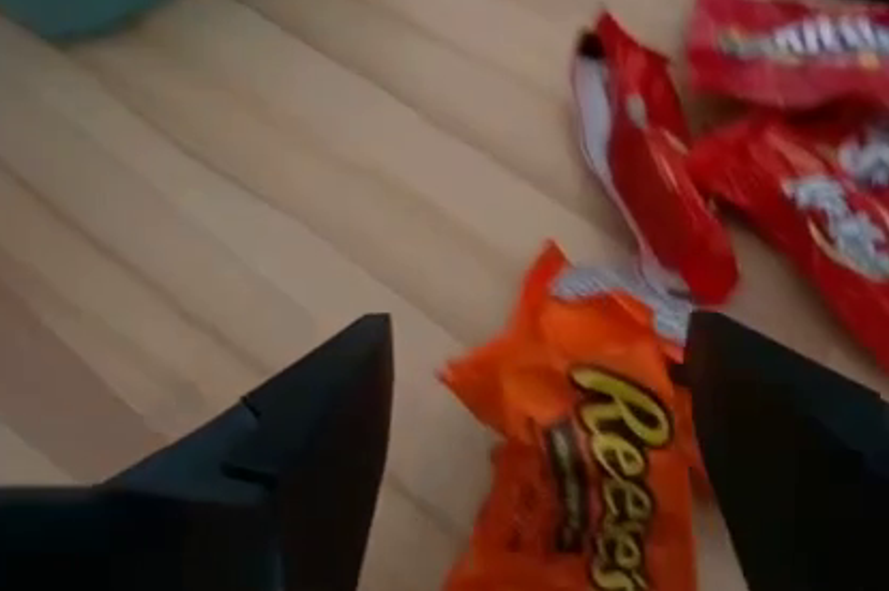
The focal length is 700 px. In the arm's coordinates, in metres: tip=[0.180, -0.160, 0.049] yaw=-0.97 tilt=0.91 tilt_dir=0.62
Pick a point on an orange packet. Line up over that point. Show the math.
Orange packet: pixel (592, 455)
Spot straight below the gripper: (520, 392)
Offset right in the picture ≈ 0.012 m
Offset up in the picture ≈ -0.012 m
Picture right, in the arm's axes = (cos(yaw), sin(yaw)) = (cos(-0.97), sin(-0.97)) = (0.565, -0.825)
Picture up, in the arm's axes = (-sin(yaw), cos(yaw)) = (0.825, 0.565)
Move = offset right · picture right + offset up · picture up = 0.012 · (0.565, -0.825) + (-0.012) · (0.825, 0.565) = (-0.003, -0.017) m
Target = tip + move = (0.180, -0.160) + (-0.003, -0.017) = (0.177, -0.177) m
Distance to move = √((-0.003)² + (-0.017)²) = 0.017 m
Lined up to begin with (within 0.02 m)? 0.017 < 0.02, so yes
